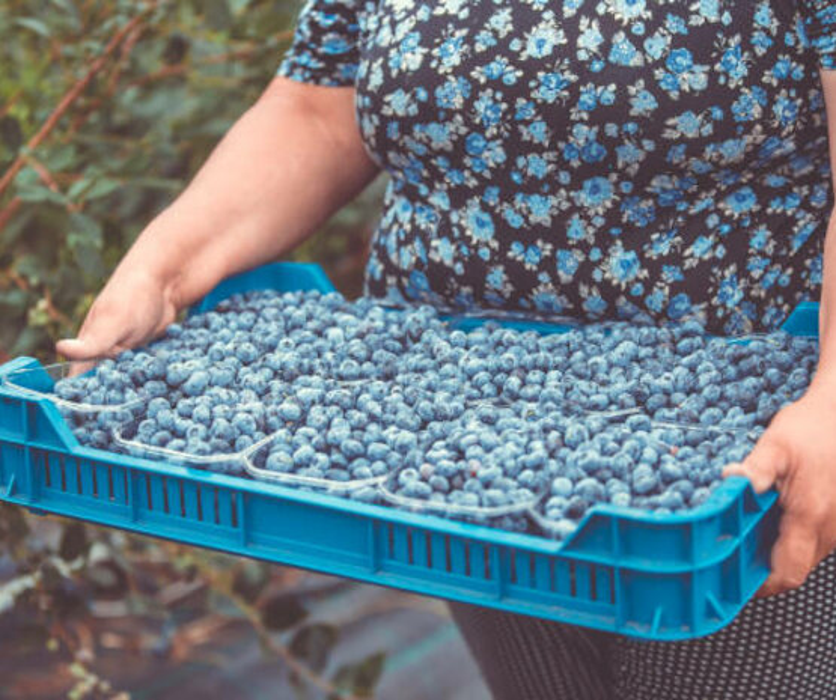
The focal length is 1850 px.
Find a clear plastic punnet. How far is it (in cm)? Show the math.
Location: (637, 471)
Opposite edges: (529, 514), (758, 432)
Size in pixels = sqrt((758 - 529)**2 + (514 - 432)**2) = 243 px
Physical size ~ 17.5 cm
Depth = focal length * physical size / size in pixels = 1850 * 17.5 / 243 = 133.2 cm
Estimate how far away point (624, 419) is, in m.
1.46
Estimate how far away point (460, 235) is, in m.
1.71
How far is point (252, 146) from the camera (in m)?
1.90
